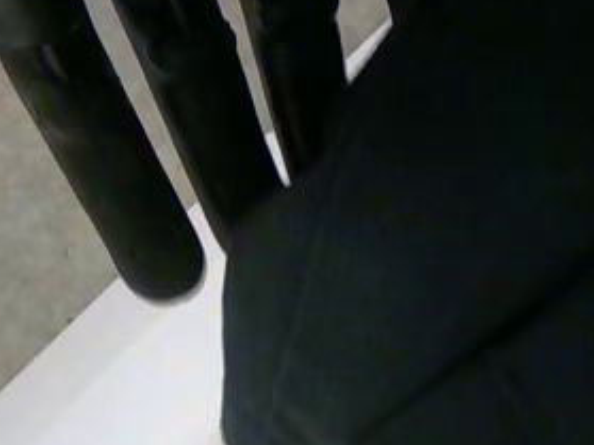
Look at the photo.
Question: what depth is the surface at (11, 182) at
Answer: 53.2 cm.

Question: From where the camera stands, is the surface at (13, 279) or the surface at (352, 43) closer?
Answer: The surface at (13, 279) is nearer the lens.

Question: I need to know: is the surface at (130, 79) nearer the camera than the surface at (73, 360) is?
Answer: no

